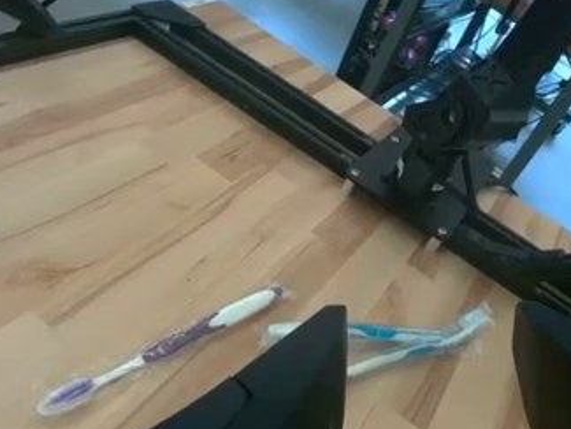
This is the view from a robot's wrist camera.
Range to the surface at (315, 356)?

3.2 inches.

Guess how far the surface at (162, 129) is from the lens.

22.8 inches.

is the surface at (540, 261) closer than 49 inches to the camera

Yes.

So is the surface at (136, 162) further from the camera than 10 inches, would you say?

Yes.

